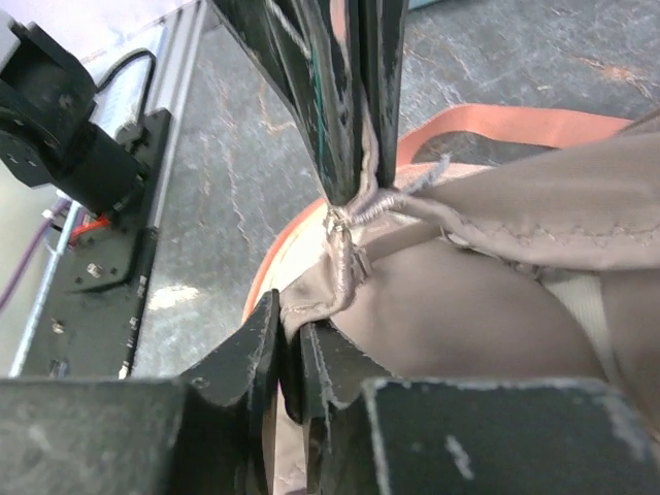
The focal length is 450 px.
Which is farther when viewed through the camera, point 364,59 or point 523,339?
point 523,339

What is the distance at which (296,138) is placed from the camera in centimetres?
35.3

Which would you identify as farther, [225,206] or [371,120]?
[225,206]

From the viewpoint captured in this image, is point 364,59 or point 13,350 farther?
point 13,350

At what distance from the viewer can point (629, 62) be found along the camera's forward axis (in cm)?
27.1

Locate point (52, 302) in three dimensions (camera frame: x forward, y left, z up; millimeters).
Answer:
(364, 240, -48)

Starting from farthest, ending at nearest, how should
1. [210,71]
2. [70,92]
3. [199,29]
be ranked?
[199,29] > [210,71] > [70,92]

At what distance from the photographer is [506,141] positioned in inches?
10.86

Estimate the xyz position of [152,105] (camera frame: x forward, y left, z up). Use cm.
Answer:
(47.3, 19.5, 15.5)

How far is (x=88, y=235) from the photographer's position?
381mm

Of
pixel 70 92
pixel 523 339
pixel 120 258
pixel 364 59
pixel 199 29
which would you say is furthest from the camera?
pixel 199 29

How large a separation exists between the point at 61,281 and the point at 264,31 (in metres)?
0.349

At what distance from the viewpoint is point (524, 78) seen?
11.58 inches

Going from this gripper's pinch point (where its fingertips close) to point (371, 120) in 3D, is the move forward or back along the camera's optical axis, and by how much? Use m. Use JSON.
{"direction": "back", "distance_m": 0.045}

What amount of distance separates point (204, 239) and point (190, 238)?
0.051 feet

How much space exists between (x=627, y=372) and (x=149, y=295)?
295 mm

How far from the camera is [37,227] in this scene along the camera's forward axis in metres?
0.443

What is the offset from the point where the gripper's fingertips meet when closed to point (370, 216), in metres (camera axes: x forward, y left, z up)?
(-0.036, -0.024, 0.025)

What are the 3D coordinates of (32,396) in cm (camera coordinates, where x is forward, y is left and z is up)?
(3.2, 2.3, -1.1)

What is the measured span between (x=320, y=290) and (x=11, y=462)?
9.3 centimetres

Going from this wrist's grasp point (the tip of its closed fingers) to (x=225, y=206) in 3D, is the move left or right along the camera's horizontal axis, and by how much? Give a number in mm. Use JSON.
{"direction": "left", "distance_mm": 69}

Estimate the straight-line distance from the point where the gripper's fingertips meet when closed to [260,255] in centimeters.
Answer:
16.3

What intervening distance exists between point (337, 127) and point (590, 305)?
0.148m

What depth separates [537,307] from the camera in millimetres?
191

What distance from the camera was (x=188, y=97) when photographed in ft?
1.491

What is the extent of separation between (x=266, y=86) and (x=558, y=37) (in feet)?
0.762

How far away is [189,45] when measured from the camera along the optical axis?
51.0cm
